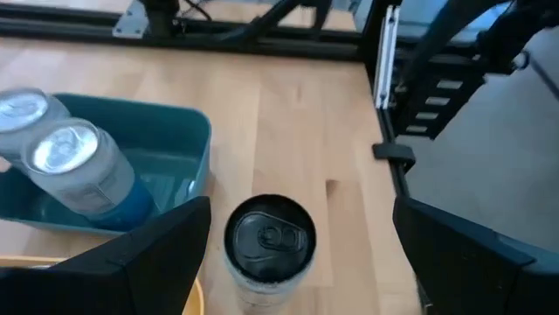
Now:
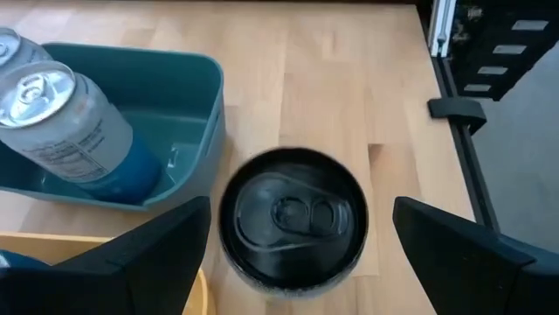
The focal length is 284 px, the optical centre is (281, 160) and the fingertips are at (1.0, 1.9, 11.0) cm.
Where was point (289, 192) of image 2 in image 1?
[268, 224]
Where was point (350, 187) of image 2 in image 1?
[306, 219]
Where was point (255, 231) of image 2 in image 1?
[247, 249]
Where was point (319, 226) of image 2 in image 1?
[286, 244]
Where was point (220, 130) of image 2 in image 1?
[205, 169]
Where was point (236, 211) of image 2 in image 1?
[234, 236]
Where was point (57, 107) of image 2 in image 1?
[86, 157]
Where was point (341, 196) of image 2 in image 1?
[300, 225]
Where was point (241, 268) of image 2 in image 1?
[240, 272]
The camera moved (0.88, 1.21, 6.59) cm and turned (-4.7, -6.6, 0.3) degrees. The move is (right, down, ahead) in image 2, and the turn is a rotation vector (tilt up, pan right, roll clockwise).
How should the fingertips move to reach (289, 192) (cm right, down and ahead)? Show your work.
Match in image 1: (268, 224)
Lens distortion: small
With the camera's turn undone = (268, 224) rotated by (4.7, 6.6, -0.3) degrees = (301, 200)
Disparity in x = 301 - 289 = 12 px
Pixels from centre = 301 - 281 = 20 px
Depth = (focal length * move right - pixels from centre * move ahead) / disparity = (284 * 0.88 - 20 * 6.59) / 12 = (249.92 - 131.8) / 12 = 118.12 / 12 = 9.8 cm
Right of the camera = (x - centre x) * depth / focal length = (289 - 281) * 9.8 / 284 = 0.3 cm
Down from the camera = (y - centre y) * depth / focal length = (192 - 160) * 9.8 / 284 = 1.1 cm
Offset = (right, down, depth) - fingertips = (0.3, 1.1, 9.8) - (1.0, 1.9, 11.0) = (-0.7, -0.8, -1.2) cm
Between the fingers? maybe
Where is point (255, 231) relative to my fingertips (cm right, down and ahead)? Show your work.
Match in image 1: (247, 249)
Lens distortion: small
With the camera's turn undone = (247, 249) rotated by (4.7, 6.6, -0.3) degrees = (281, 224)
Disparity in x = 281 - 255 = 26 px
Pixels from centre = 281 - 281 = 0 px
Depth = (focal length * move right - pixels from centre * move ahead) / disparity = (284 * 0.88 - 0 * 6.59) / 26 = (249.92 - 0) / 26 = 249.92 / 26 = 9.6 cm
Right of the camera = (x - centre x) * depth / focal length = (255 - 281) * 9.6 / 284 = -0.9 cm
Down from the camera = (y - centre y) * depth / focal length = (231 - 160) * 9.6 / 284 = 2.4 cm
Offset = (right, down, depth) - fingertips = (-0.9, 2.4, 9.6) - (1.0, 1.9, 11.0) = (-1.9, 0.5, -1.4) cm
Between the fingers? yes
